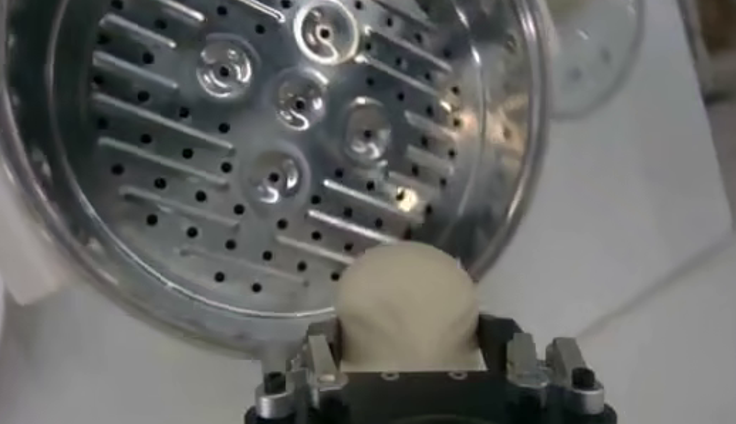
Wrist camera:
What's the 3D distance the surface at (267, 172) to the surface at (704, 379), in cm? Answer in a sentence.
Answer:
In the real scene, the surface at (267, 172) and the surface at (704, 379) are separated by 46.5 centimetres, point to point.
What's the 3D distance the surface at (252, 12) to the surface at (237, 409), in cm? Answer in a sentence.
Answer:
In the real scene, the surface at (252, 12) and the surface at (237, 409) are separated by 35.8 centimetres, point to point.
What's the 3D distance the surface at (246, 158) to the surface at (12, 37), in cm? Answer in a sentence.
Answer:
In the real scene, the surface at (246, 158) and the surface at (12, 37) are separated by 12.9 centimetres, point to point.
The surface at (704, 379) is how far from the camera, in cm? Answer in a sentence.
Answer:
The camera sees the surface at (704, 379) at a depth of 44.5 centimetres.
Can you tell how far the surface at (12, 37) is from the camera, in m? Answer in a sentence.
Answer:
From the viewpoint of this photo, the surface at (12, 37) is 0.220 metres away.
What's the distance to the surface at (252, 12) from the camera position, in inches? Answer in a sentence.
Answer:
The surface at (252, 12) is at a depth of 12.0 inches.
